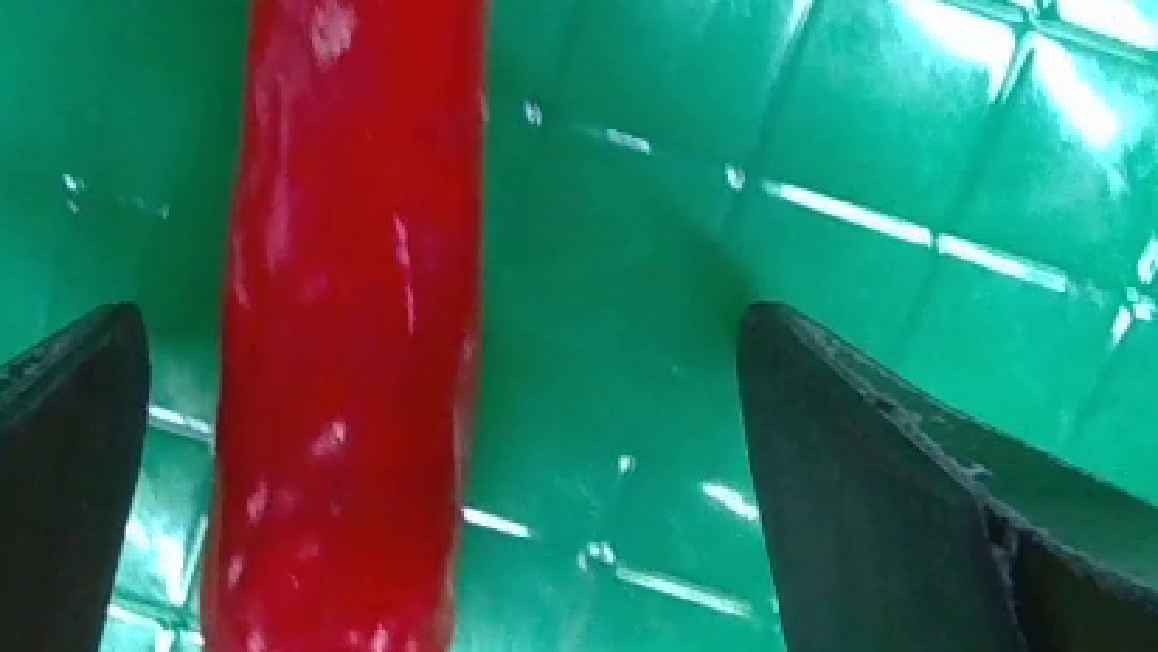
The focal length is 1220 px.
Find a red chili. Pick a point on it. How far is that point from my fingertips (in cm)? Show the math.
Where the fingertips would meet: pixel (443, 328), depth: about 14.9 cm
Red chili: pixel (366, 153), depth: about 12.2 cm
Forward = object depth - fingertip depth = 12.2 - 14.9 = -2.7 cm
Right of the fingertips: about -0.7 cm
Down from the fingertips: about -2.1 cm
Total distance = sqrt(forward^2 + right^2 + down^2) = sqrt((-2.7)^2 + (-0.7)^2 + (-2.1)^2) = 3.5 cm
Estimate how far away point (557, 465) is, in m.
0.159
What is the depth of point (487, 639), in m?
0.165
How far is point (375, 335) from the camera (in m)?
0.127
